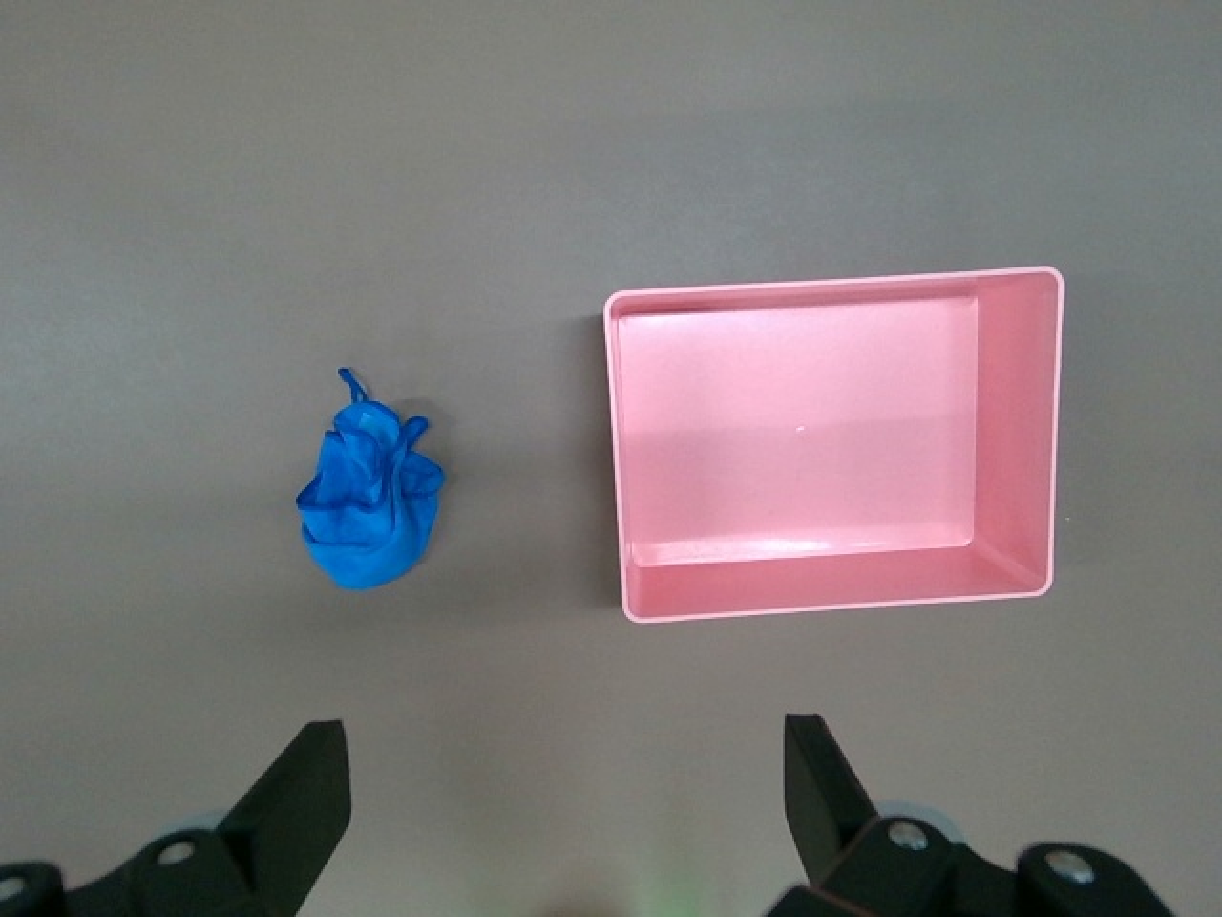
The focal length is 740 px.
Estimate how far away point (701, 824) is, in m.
0.69
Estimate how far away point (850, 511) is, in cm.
63.4
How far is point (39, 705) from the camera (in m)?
0.66
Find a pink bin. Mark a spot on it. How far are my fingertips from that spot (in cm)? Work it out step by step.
Where the fingertips would meet: at (567, 730), depth ≈ 16.4 cm
Pink bin: at (837, 444), depth ≈ 62.3 cm
Forward = object depth - fingertip depth = 62.3 - 16.4 = 45.9 cm
Right of the fingertips ≈ 19.7 cm
Down from the fingertips ≈ -7.4 cm
Distance = sqrt(forward^2 + right^2 + down^2) = sqrt(45.9^2 + 19.7^2 + (-7.4)^2) = 50.5 cm
